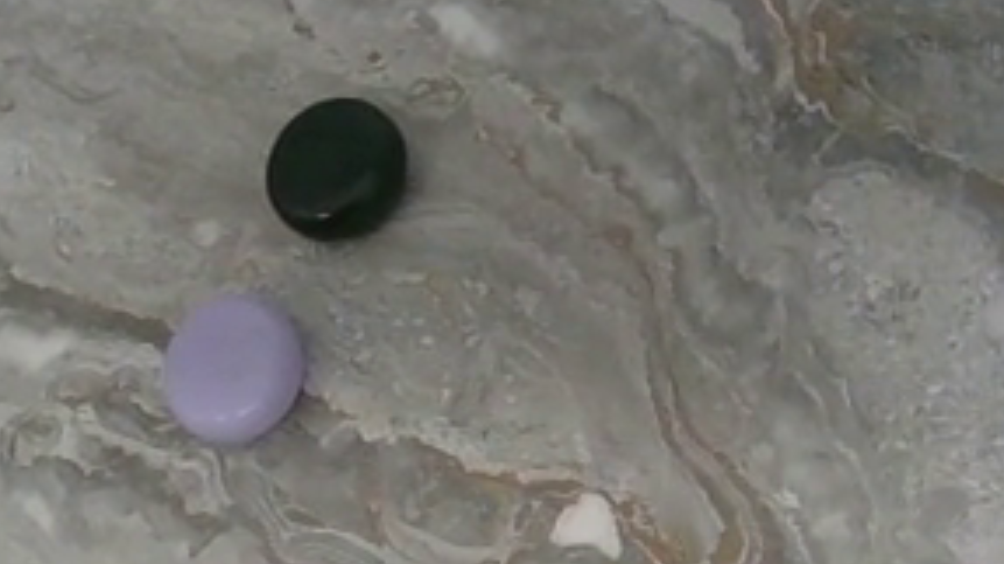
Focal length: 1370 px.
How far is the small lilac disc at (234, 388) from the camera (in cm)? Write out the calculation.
True size ≈ 5.0 cm
Endpoints: (234, 296), (234, 443)
Apparent size = 443 − 296 = 147 px
Depth = focal length × true size ÷ apparent size = 1370 × 5.0 ÷ 147 = 46.6 cm
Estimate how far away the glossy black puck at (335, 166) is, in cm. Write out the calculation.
True size ≈ 4.8 cm
Endpoints: (335, 99), (335, 239)
Apparent size = 239 − 99 = 140 px
Depth = focal length × true size ÷ apparent size = 1370 × 4.8 ÷ 140 = 47.0 cm
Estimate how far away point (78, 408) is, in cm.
49.3
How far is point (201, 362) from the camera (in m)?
0.45
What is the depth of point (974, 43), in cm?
39.1
